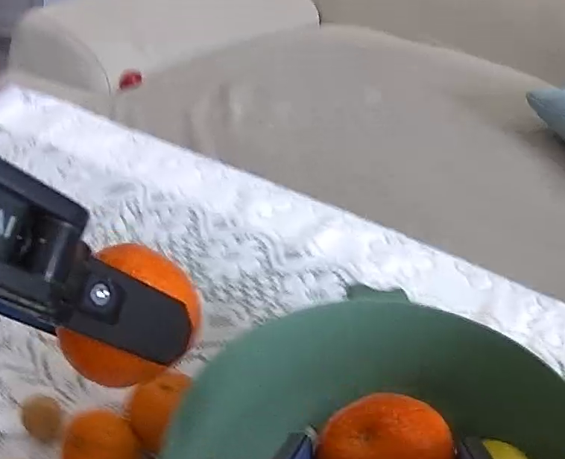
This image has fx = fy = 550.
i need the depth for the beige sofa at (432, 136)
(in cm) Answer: About 64.1 centimeters.
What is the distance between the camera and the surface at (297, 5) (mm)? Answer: About 1171 millimeters from the camera.
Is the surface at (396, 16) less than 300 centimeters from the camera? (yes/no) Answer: yes
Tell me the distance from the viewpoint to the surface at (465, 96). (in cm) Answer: Approximately 75.2 centimeters.
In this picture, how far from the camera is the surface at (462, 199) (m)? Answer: It's roughly 0.541 meters from the lens.
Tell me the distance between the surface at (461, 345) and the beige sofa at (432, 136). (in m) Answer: 0.413 meters
